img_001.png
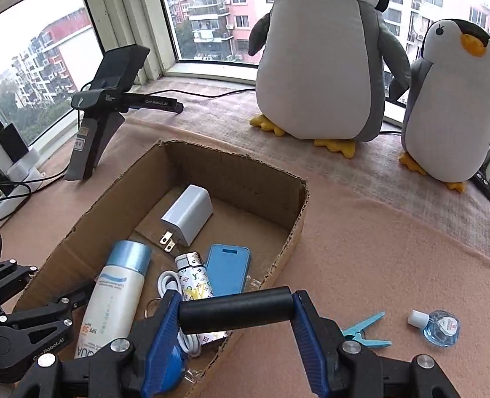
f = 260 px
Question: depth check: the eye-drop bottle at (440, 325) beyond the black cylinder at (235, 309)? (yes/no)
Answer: yes

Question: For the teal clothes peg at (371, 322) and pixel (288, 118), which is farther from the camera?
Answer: From the camera's viewpoint, the farther of the teal clothes peg at (371, 322) and pixel (288, 118) is pixel (288, 118).

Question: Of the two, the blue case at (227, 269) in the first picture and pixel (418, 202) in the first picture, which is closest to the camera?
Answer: Of the two, the blue case at (227, 269) in the first picture and pixel (418, 202) in the first picture, the one nearest the camera is the blue case at (227, 269) in the first picture.

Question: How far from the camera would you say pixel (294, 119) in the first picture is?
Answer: From where the picture was taken, pixel (294, 119) in the first picture is about 332 millimetres away.

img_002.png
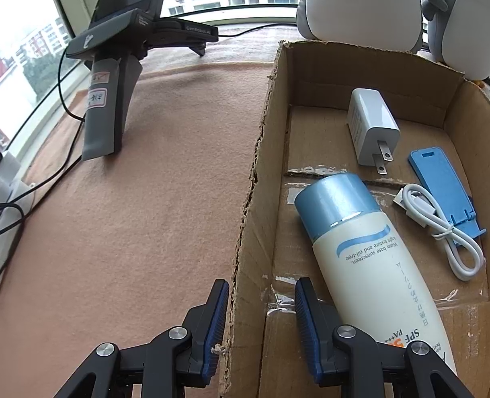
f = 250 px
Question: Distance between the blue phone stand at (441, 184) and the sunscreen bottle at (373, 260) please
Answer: The sunscreen bottle at (373, 260) lies at a distance from the blue phone stand at (441, 184) of about 102 millimetres.

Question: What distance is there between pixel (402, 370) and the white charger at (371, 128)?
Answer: Straight-line distance, pixel (402, 370) to the white charger at (371, 128): 135 millimetres.

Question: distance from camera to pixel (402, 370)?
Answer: Pixel (402, 370) sits 54 millimetres from the camera.

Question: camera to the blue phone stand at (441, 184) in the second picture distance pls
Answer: The blue phone stand at (441, 184) in the second picture is at a depth of 139 millimetres.

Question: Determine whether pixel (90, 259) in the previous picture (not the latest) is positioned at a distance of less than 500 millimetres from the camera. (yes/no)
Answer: yes

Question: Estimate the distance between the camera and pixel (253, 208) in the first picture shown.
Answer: The z-distance from the camera to pixel (253, 208) in the first picture shown is 267 millimetres.

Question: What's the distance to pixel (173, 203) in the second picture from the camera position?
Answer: Relative to the camera, pixel (173, 203) in the second picture sits at a depth of 173 millimetres.

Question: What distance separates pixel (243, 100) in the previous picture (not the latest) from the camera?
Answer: Pixel (243, 100) in the previous picture (not the latest) lies at roughly 475 millimetres from the camera.

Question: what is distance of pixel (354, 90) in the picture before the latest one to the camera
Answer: The picture puts pixel (354, 90) in the picture before the latest one at a depth of 278 millimetres.

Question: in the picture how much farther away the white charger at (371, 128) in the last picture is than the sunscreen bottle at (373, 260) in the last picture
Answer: The range offset of the white charger at (371, 128) in the last picture beyond the sunscreen bottle at (373, 260) in the last picture is 38 millimetres.

